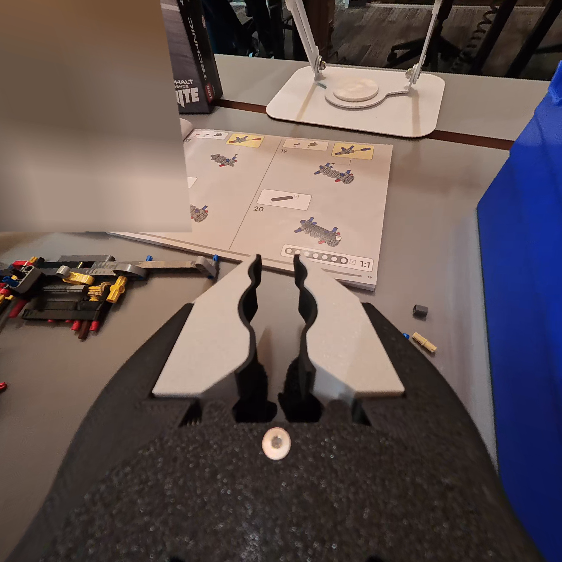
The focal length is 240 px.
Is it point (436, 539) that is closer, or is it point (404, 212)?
point (436, 539)

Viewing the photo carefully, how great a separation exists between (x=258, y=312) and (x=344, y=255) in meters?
0.089

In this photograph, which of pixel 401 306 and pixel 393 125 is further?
pixel 393 125

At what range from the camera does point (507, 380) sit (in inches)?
5.41

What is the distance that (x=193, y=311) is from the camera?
9.0 cm

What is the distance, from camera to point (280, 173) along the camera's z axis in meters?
0.267

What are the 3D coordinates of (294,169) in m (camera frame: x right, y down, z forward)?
(0.015, -0.127, 0.268)

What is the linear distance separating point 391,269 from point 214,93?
14.54 inches

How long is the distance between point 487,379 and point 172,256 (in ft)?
0.865

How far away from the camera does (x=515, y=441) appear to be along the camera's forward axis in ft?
0.399

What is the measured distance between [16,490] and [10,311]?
0.462 ft

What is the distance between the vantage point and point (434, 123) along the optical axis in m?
0.290

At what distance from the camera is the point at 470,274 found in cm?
19.1

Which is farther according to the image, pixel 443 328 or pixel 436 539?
pixel 443 328

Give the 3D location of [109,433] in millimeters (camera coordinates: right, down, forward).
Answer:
(-40, 35, 55)

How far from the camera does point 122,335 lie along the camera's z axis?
18.9 cm

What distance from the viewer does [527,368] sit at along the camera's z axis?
124mm
